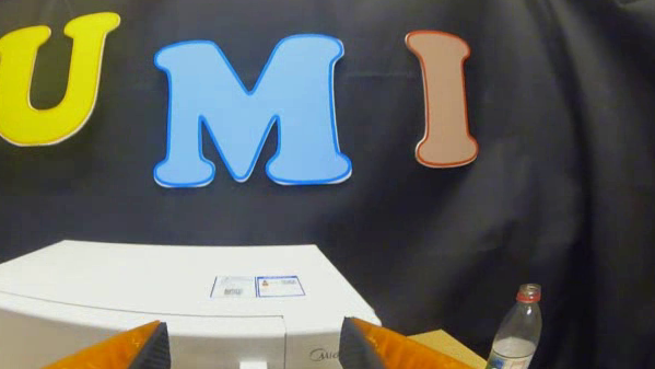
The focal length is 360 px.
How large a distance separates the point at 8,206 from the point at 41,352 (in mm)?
519

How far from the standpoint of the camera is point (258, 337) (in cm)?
21.7

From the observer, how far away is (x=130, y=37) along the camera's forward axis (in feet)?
1.821

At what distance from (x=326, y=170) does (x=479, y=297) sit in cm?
42.5

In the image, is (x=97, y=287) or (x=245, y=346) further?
(x=97, y=287)

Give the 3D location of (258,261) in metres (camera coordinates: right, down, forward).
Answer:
(-0.076, 0.100, 0.392)

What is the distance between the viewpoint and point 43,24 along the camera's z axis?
0.510 meters

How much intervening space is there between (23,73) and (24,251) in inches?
16.63

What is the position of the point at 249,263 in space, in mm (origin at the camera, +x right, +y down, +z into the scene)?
(-85, 101, 385)

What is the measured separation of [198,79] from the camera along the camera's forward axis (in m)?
0.577

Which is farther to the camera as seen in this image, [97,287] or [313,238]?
[313,238]

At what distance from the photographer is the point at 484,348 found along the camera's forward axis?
0.650 m

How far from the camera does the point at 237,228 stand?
594 millimetres

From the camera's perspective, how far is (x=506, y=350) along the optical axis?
0.335 m

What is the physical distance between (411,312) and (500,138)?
416 millimetres

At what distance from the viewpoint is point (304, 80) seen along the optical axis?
60.5 cm

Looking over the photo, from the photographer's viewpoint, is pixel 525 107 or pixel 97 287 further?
pixel 525 107

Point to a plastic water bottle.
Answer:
[516,334]
